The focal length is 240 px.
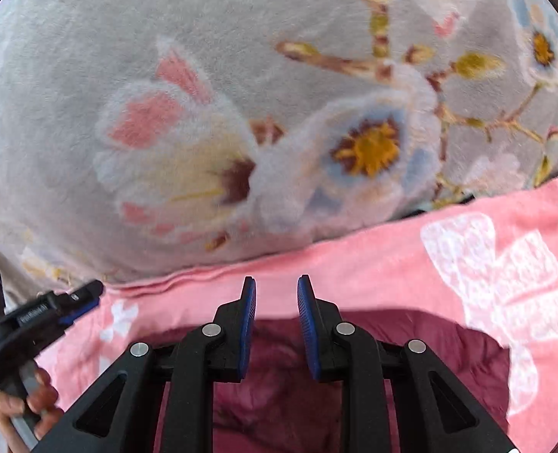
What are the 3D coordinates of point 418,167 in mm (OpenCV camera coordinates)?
(156, -65, 228)

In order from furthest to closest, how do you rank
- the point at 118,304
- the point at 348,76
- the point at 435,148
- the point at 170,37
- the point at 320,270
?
the point at 118,304, the point at 320,270, the point at 435,148, the point at 348,76, the point at 170,37

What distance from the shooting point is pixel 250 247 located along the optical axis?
11.44 inches

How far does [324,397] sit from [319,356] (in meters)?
0.17

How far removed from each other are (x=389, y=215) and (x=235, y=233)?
19.4 cm

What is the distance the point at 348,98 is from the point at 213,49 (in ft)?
0.34

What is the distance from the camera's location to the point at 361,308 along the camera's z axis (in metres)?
0.24

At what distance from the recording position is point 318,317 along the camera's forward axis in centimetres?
8.5

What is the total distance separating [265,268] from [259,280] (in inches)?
0.74

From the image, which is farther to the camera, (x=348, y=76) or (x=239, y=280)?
(x=239, y=280)

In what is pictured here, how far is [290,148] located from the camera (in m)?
0.18

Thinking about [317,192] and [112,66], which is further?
[317,192]

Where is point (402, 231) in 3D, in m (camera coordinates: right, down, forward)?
(0.160, 0.006, 0.281)

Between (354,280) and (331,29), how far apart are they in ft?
0.82

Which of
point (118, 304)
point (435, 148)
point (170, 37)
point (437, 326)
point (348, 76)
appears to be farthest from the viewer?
point (118, 304)

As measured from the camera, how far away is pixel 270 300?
285mm

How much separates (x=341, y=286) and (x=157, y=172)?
22.7 centimetres

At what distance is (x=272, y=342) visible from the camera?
232 millimetres

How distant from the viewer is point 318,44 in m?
0.12

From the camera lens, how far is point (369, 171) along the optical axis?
0.707ft

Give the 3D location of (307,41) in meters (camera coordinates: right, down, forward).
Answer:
(0.019, -0.120, 0.119)

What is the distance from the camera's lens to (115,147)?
6.03 inches
